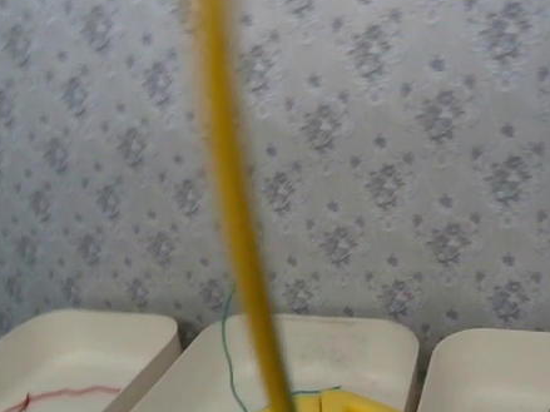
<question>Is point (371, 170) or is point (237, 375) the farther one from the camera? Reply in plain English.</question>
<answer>I'd go with point (237, 375).</answer>
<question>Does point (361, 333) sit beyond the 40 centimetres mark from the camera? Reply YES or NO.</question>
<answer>YES</answer>
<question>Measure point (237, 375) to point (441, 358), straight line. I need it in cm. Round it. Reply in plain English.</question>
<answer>Around 25 centimetres.</answer>
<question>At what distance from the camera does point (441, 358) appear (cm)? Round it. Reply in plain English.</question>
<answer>Maybe 46 centimetres.</answer>
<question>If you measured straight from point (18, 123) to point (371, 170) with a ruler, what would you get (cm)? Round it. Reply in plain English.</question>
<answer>Somewhere around 45 centimetres.</answer>
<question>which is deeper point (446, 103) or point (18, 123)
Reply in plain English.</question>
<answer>Point (18, 123) is further.</answer>
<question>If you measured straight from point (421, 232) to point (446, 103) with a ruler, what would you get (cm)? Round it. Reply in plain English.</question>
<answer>Around 13 centimetres, point to point.</answer>
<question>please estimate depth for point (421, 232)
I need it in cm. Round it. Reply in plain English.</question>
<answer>Around 49 centimetres.</answer>
